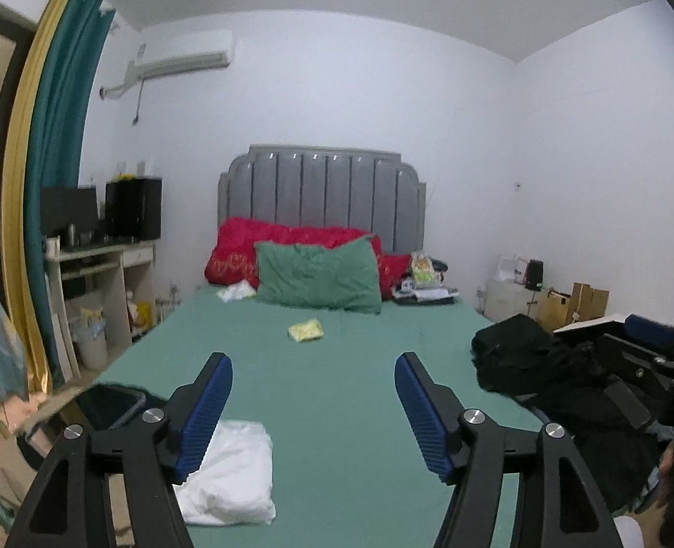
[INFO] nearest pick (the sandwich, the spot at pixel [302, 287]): no sandwich visible
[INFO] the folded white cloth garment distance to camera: 37 centimetres
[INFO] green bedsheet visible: yes
